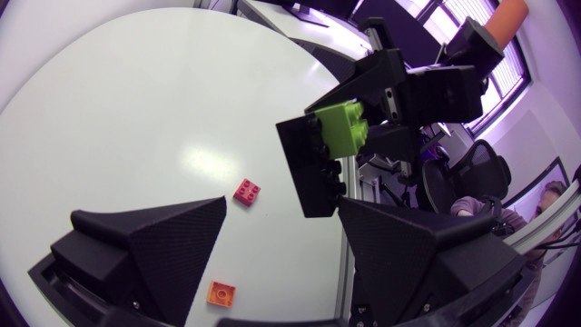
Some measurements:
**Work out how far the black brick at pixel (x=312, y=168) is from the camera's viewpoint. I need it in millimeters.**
114 mm, roughly.

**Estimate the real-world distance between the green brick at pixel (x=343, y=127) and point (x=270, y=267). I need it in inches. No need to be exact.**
About 10 in.

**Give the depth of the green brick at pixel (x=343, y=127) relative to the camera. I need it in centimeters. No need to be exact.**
The depth is 11 cm.

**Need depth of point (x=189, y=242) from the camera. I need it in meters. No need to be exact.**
About 0.07 m from the camera.

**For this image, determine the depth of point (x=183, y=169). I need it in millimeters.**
306 mm, roughly.

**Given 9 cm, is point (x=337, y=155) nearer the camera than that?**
no

